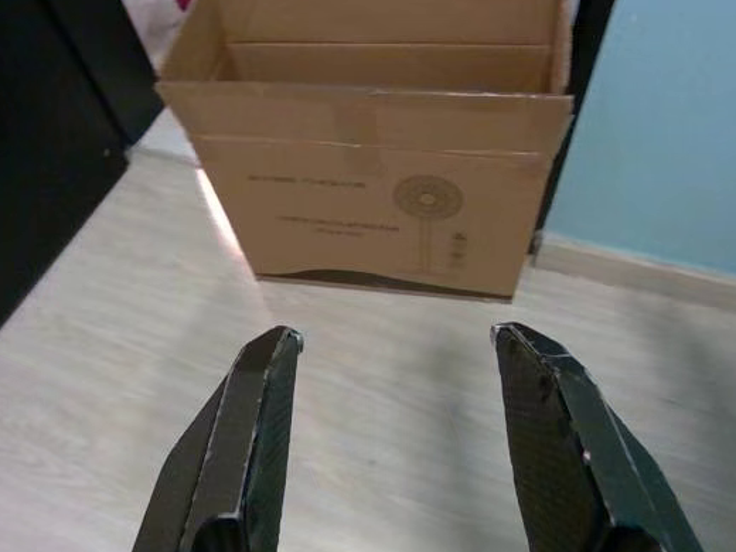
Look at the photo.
**Question:** distance from camera to the spot at (x=143, y=282)? Roughly is fine. Spell it out.
**Answer:** Ninety-six centimetres.

**Question:** What's the distance to the spot at (x=460, y=244) from the camera position? Roughly is fine. Spell it out.
**Answer:** Seventy-six centimetres.

**Question:** Find the depth of the spot at (x=88, y=87). Roughly is fine. Spell it out.
**Answer:** Ninety-six centimetres.

